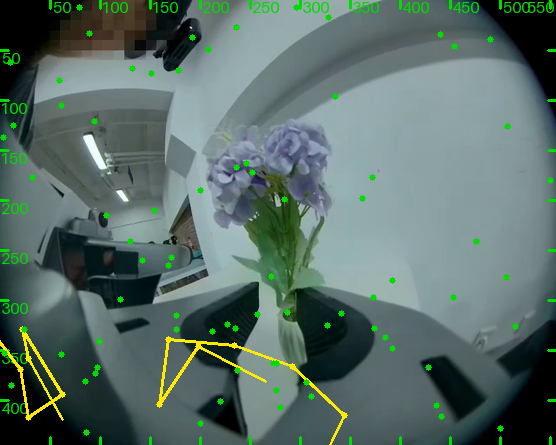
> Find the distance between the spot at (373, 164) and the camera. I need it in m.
approx. 0.320m
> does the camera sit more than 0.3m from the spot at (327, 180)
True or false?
true
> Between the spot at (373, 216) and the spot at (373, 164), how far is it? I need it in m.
approx. 0.156m
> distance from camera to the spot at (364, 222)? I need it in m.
approx. 0.366m
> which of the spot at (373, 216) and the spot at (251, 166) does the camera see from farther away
the spot at (373, 216)
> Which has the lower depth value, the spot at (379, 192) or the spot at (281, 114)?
the spot at (379, 192)
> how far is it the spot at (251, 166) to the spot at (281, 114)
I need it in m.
approx. 0.528m
